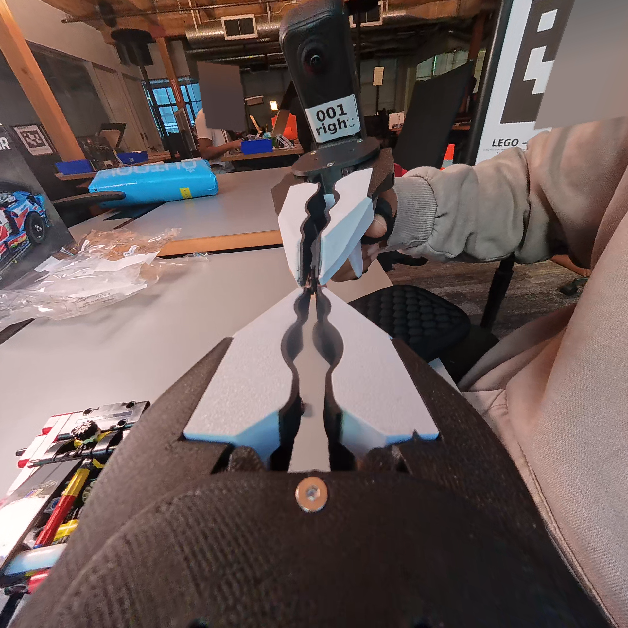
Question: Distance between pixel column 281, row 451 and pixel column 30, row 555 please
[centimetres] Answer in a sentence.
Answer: A string stretched from pixel column 281, row 451 to pixel column 30, row 555 would measure 14.1cm.

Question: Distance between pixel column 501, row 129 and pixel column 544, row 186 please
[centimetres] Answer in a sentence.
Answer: A string stretched from pixel column 501, row 129 to pixel column 544, row 186 would measure 29.3cm.

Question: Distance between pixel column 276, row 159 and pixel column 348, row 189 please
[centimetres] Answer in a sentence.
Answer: A string stretched from pixel column 276, row 159 to pixel column 348, row 189 would measure 272.9cm.

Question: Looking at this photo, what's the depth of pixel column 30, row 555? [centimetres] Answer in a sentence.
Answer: Pixel column 30, row 555 lies at roughly 12.3cm from the camera.

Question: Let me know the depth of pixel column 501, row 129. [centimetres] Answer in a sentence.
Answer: Looking through the camera, pixel column 501, row 129 is about 48.1cm away.

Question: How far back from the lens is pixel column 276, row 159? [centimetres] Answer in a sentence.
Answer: In camera coordinates, pixel column 276, row 159 has a depth of 249.7cm.

